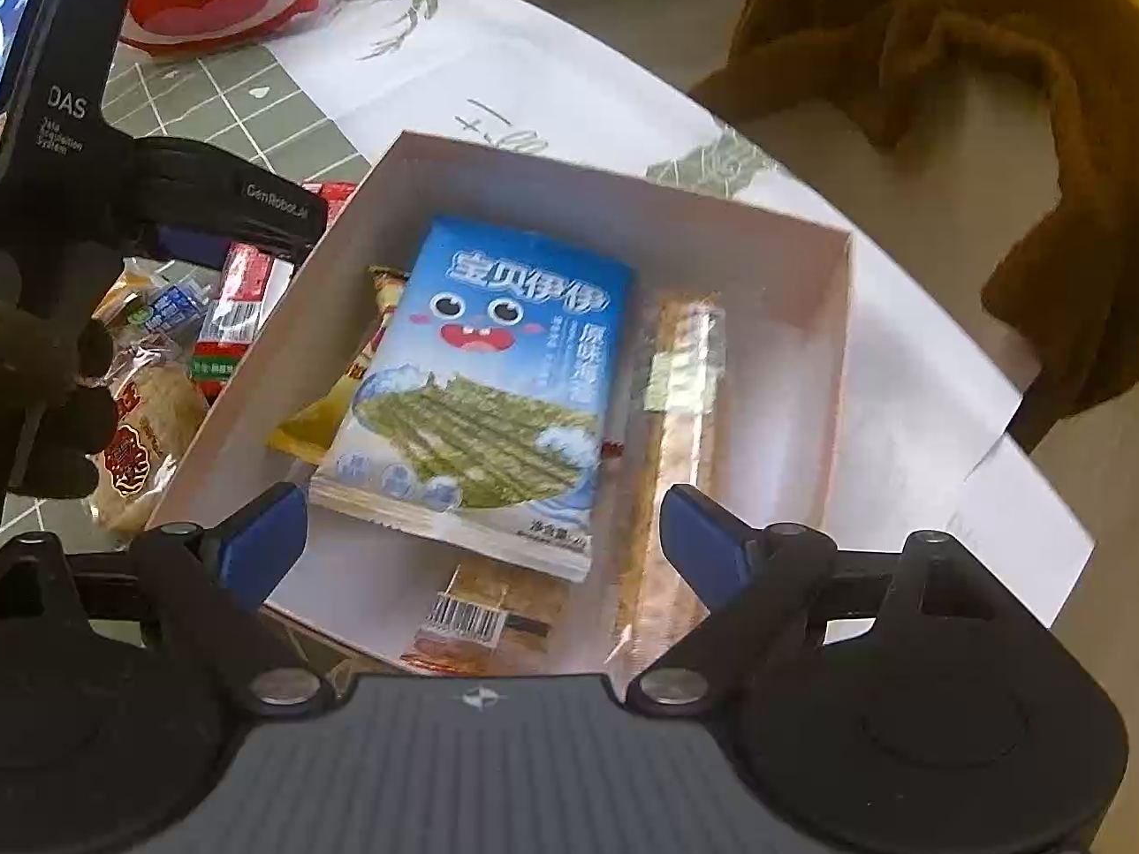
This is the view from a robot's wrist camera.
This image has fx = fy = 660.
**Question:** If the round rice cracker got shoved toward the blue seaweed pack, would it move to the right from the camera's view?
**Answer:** yes

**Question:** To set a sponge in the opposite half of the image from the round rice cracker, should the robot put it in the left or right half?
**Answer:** right

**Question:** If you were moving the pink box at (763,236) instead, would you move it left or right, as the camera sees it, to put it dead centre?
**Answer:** left

